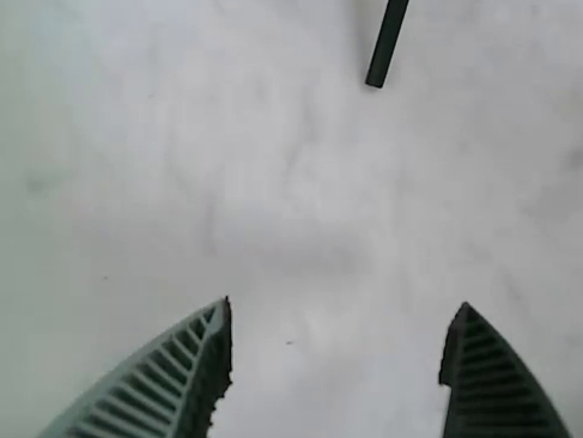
Input: Please give distance of the matte white table @ (x=61, y=111) from the surface at (x=483, y=163). Use inches.
Output: 4.8 inches
Input: Given 8 inches, is the matte white table @ (x=61, y=111) nearer the camera than that? Write 1 for yes and 0 for no.
Output: 1
Input: Depth reading at the surface at (x=483, y=163)? Use inches.
Output: 6.0 inches
Input: what depth is the surface at (x=259, y=125) at
Use inches.
Output: 6.1 inches
Input: From the surface at (x=504, y=243), how far is the surface at (x=259, y=125)? Use inches.
Output: 3.0 inches
Input: 3 inches — is the surface at (x=395, y=105) closer than that to the camera? Write 1 for yes and 0 for no.
Output: 0
Input: Need depth of the surface at (x=291, y=242) from the camera. Use inches.
Output: 6.1 inches
